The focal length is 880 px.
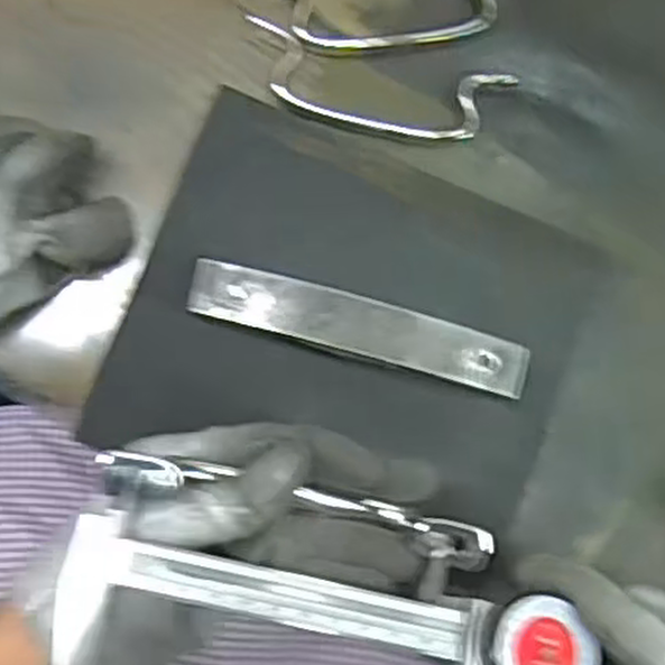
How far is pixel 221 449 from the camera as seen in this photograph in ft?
1.059

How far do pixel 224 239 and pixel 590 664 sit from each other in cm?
24.4

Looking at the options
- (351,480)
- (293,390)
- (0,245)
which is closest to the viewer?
(351,480)

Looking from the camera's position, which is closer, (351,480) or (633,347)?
(351,480)

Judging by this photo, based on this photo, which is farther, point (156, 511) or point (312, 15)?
point (312, 15)

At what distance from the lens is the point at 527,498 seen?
424mm

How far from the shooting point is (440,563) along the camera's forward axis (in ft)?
0.974

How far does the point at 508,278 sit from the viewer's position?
1.405 ft

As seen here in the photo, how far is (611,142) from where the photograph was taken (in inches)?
17.38

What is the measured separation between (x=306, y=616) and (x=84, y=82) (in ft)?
0.901

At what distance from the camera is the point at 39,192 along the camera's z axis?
1.179ft

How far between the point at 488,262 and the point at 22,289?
0.214 meters

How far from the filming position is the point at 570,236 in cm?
43.1

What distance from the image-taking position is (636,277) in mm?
436

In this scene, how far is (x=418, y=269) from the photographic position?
424 millimetres

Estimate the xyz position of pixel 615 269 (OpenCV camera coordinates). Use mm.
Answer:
(141, -31, 434)

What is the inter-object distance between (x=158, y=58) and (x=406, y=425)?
0.694 ft

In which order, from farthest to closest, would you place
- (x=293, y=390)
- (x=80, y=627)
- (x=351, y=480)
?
(x=293, y=390), (x=351, y=480), (x=80, y=627)

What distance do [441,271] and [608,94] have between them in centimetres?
12.5

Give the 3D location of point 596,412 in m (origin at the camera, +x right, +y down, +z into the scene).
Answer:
(0.132, 0.040, 0.432)

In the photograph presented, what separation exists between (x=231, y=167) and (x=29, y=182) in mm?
99

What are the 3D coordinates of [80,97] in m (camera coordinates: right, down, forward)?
(-0.118, -0.110, 0.419)

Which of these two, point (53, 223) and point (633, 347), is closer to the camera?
point (53, 223)
